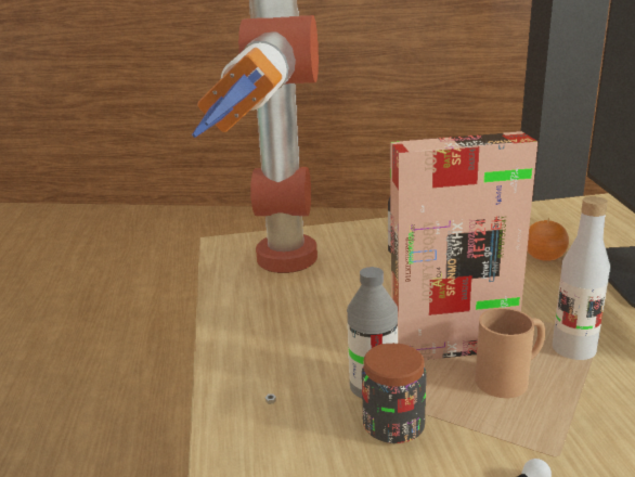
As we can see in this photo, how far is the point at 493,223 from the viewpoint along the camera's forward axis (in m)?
0.826

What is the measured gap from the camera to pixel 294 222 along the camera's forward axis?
1170 mm

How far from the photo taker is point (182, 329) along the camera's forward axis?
2751 millimetres

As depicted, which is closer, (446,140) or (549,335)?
(446,140)

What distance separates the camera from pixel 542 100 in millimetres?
2125

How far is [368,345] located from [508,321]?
20.2cm

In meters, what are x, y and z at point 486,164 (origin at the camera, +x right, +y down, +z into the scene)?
(0.213, -0.094, 0.791)

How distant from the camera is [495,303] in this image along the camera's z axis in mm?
877

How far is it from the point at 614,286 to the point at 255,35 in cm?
72.2

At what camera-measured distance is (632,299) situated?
3.318 feet

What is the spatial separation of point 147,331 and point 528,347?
222.2cm

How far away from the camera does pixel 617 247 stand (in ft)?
3.890

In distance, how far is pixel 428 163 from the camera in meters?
0.782

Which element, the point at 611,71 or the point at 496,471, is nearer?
the point at 496,471

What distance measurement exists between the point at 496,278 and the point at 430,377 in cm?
16.6

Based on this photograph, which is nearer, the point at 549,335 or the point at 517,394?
the point at 517,394

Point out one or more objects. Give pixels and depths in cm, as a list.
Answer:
- mug (506, 351): 79.0 cm
- bottle (368, 322): 78.0 cm
- box (458, 235): 82.8 cm
- bulb (532, 475): 67.0 cm

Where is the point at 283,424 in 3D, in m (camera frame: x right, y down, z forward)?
(-0.044, 0.239, 0.795)
